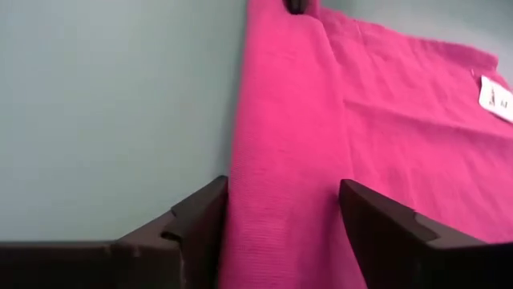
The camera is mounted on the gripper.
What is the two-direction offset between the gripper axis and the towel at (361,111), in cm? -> right by 5.2 centimetres, up by 1.9 centimetres
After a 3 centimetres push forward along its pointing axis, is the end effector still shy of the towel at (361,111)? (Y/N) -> Y
